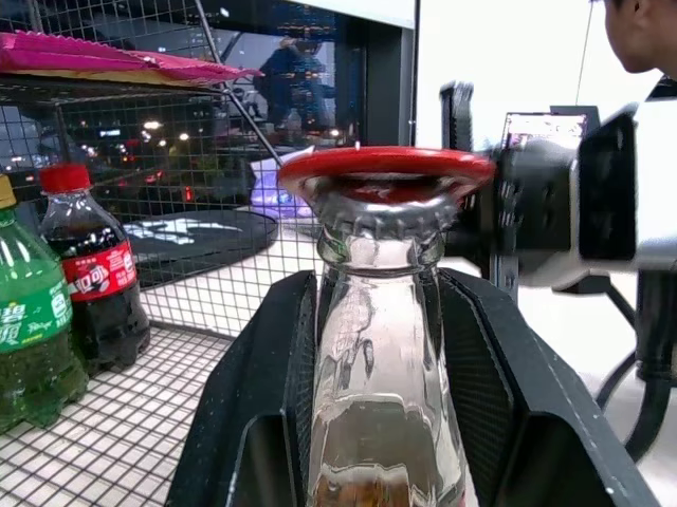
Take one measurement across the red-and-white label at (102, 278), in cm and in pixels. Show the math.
True size ~ 3.1 cm
Endpoints: (95, 255), (107, 295)
Apparent size = sqrt((107 - 95)**2 + (295 - 255)**2) = 42 px
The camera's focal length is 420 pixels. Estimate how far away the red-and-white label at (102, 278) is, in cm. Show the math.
Distance from the camera = focal length * true size / apparent size = 420 * 3.1 / 42 = 31.0 cm
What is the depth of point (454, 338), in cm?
8.3
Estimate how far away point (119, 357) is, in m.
0.324
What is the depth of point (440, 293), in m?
0.090
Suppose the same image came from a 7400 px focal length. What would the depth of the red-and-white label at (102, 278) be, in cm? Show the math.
Distance from the camera = focal length * true size / apparent size = 7400 * 3.1 / 42 = 546.2 cm
